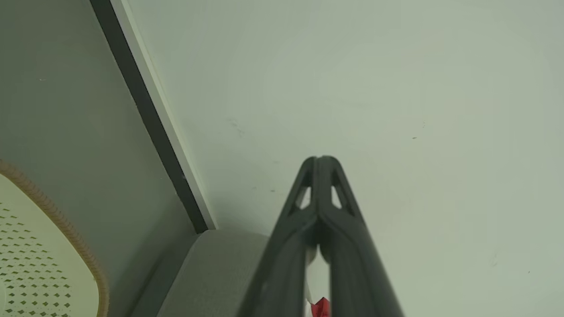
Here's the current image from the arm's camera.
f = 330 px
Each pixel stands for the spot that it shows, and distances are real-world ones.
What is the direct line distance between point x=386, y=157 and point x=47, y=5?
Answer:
about 602 millimetres
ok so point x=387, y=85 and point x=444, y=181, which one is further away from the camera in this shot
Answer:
point x=444, y=181
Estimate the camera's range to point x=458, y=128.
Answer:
about 550 millimetres
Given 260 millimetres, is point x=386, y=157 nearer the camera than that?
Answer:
no
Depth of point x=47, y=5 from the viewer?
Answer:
about 487 millimetres
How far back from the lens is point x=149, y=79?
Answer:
about 645 millimetres
